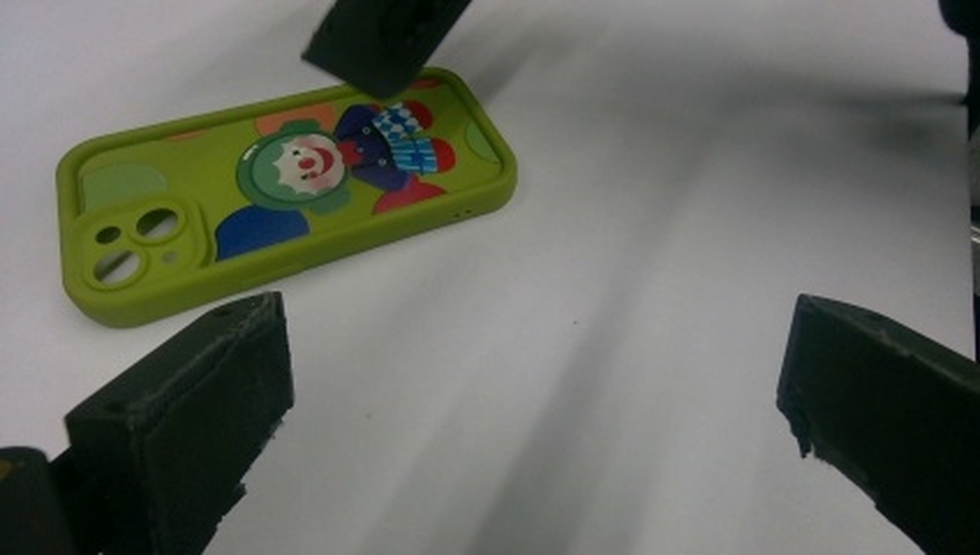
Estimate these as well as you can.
Q: How long do you think the green case near [223, 200] is?
A) 14.8 cm B) 23.3 cm
A: A
